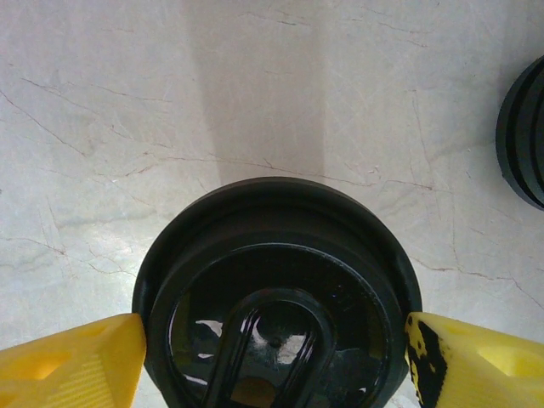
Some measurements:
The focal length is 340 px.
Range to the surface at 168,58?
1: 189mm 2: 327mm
1
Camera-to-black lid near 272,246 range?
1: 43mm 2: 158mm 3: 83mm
3
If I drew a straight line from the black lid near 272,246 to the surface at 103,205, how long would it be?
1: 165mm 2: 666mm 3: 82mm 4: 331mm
1
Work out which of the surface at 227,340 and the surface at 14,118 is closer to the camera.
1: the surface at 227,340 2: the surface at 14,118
1
